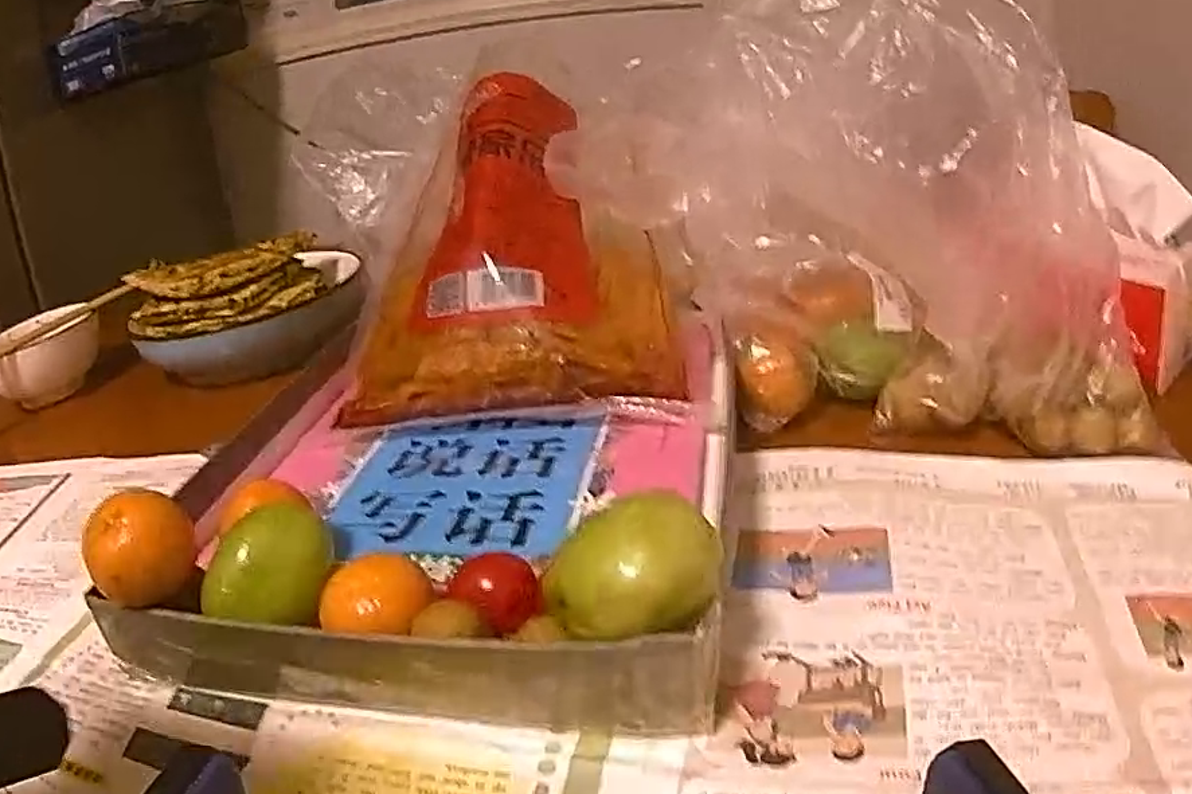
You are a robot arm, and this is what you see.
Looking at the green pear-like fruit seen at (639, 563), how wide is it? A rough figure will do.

5 centimetres.

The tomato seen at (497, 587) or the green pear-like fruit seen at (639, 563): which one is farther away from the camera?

The tomato.

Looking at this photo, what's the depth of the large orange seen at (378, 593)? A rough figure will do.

26 centimetres.

